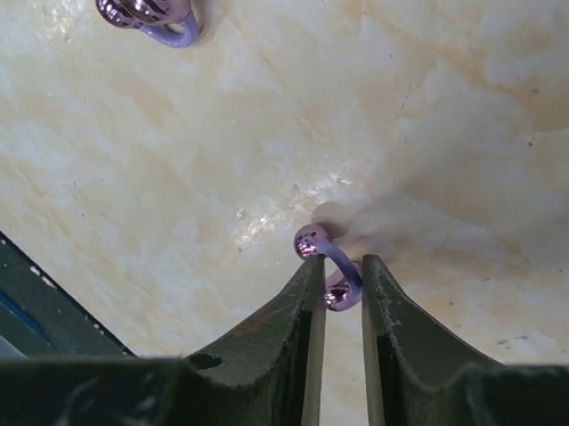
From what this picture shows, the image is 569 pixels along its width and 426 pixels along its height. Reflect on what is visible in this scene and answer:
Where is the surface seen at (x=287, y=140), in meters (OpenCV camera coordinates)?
(0.002, -0.022, 0.150)

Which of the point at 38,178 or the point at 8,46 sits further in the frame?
the point at 38,178

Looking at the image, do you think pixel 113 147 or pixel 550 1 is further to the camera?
pixel 113 147

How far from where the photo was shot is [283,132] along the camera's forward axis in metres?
0.149

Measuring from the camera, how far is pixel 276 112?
0.146 metres

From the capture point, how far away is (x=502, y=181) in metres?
0.122

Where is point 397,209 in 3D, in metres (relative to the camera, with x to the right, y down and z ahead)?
(0.034, -0.001, 0.145)

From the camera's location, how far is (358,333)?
192 millimetres

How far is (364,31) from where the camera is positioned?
4.60 inches

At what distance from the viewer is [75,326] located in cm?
32.1

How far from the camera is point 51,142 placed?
21.3 centimetres

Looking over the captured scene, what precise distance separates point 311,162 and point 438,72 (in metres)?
0.050

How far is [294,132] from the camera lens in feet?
0.482

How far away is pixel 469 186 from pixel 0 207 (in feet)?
0.788

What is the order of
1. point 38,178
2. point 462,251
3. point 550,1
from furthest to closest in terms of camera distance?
1. point 38,178
2. point 462,251
3. point 550,1

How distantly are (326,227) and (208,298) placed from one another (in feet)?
0.290

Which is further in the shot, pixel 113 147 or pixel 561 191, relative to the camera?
pixel 113 147

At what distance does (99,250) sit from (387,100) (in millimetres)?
175

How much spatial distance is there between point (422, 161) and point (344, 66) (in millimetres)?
33

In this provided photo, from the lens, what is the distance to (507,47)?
4.01 inches

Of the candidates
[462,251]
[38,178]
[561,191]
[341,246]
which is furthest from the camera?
[38,178]

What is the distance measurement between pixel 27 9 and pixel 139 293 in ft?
0.454

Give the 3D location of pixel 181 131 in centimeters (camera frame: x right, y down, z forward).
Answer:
(-3.4, -2.7, 17.1)
